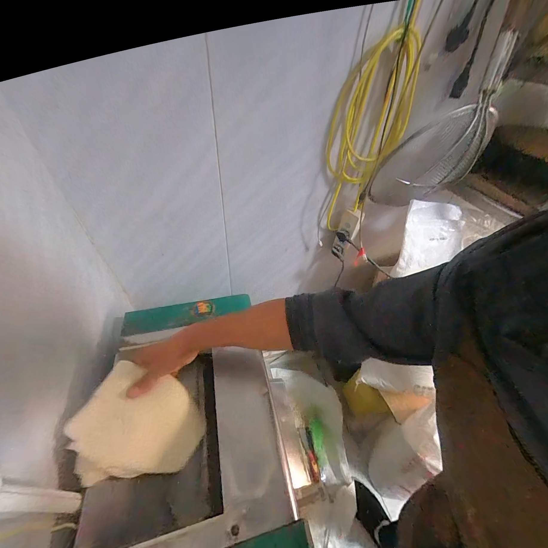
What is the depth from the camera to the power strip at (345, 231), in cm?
73.7
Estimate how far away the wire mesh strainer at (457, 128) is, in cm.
54.5
